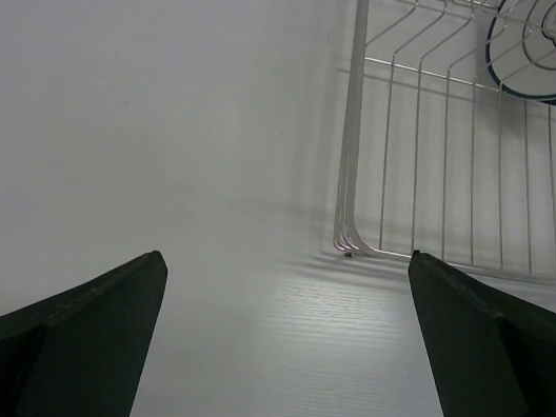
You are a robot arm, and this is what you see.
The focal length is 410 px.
Operator: Give me the range from the camera to the spot at (335,373). Measure in cm. Roughly is fine. Format: JSON
Robot: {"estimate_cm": 34}
Operator: What's the range from the camera to the spot at (99,36) in cm? Roughly is fine. Format: JSON
Robot: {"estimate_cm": 39}
Operator: The spot at (68,309) — depth in cm? Roughly is fine. Format: JSON
Robot: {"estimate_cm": 10}
Operator: What distance separates the spot at (515,360) from the camera in cm? Roughly is fine. Format: JSON
Robot: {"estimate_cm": 8}
Operator: Tell me if the spot at (246,348) is nearer to the camera than 50 cm. Format: JSON
Robot: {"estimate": true}
